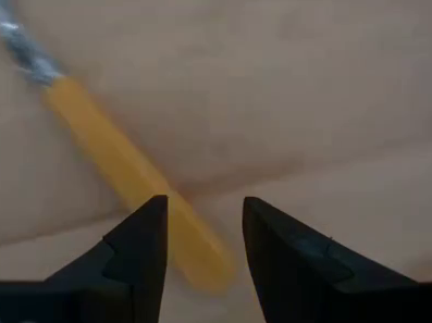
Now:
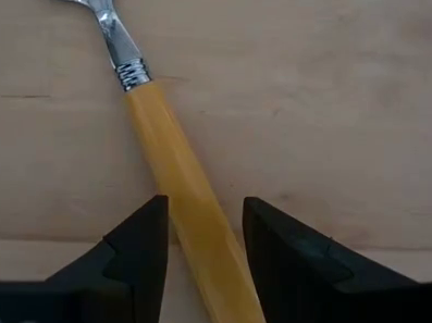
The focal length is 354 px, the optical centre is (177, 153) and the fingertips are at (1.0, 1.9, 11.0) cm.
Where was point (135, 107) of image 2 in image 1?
[56, 104]
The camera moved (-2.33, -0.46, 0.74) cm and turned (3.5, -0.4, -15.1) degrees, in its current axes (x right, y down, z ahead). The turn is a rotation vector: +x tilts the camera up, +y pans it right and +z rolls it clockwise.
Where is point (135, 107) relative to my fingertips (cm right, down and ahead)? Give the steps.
In image 1: (56, 104)
Lens distortion: small
With the camera's turn undone = (56, 104) rotated by (-3.5, 0.4, 15.1) degrees = (74, 97)
Disparity in x = 74 − 135 = -61 px
Pixels from centre = 74 − 177 = -103 px
Depth = (focal length × move right − pixels from centre × move ahead) ÷ disparity = (354 × (-2.33) − (-103) × 0.74) ÷ (-61) = (-824.82 − (-76.22)) ÷ (-61) = -748.6 ÷ (-61) = 12.3 cm
Right of the camera = (x − centre x) × depth ÷ focal length = (135 − 177) × 12.3 ÷ 354 = -1.5 cm
Down from the camera = (y − centre y) × depth ÷ focal length = (107 − 153) × 12.3 ÷ 354 = -1.6 cm
From the fingertips = (right, down, depth) − fingertips = (-1.5, -1.6, 12.3) − (1.0, 1.9, 11.0) = (-2.5, -3.5, 1.3) cm
Between the fingers? no
